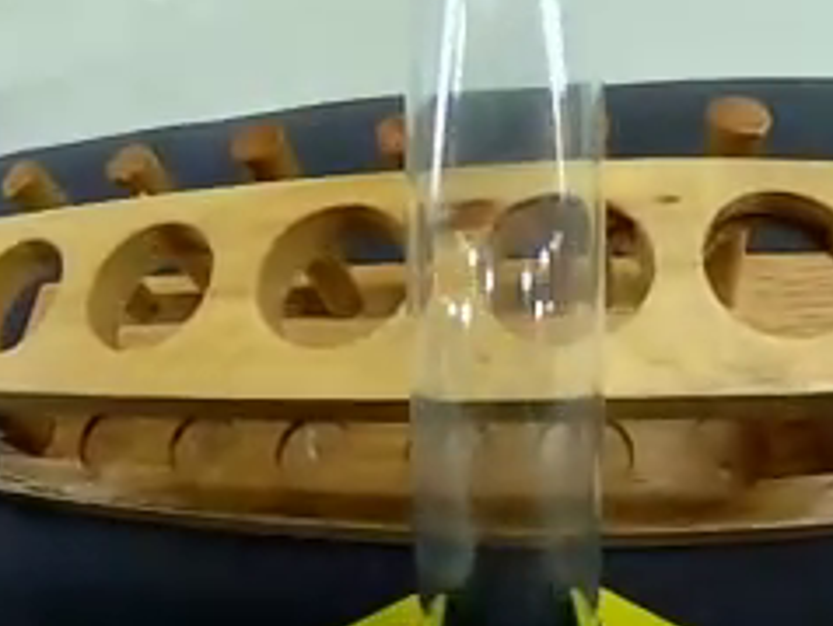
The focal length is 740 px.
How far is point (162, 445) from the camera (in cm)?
16.3
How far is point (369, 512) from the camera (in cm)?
15.4
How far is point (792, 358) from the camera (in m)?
0.08
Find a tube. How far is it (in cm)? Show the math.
Position in the image: (502, 113)
Edge pixels: (414, 480), (596, 480)
Size in pixels = 596 − 414 = 182 px
Actual size ≈ 2.1 cm
Depth = focal length × actual size / size in pixels = 740 × 2.1 / 182 = 8.5 cm
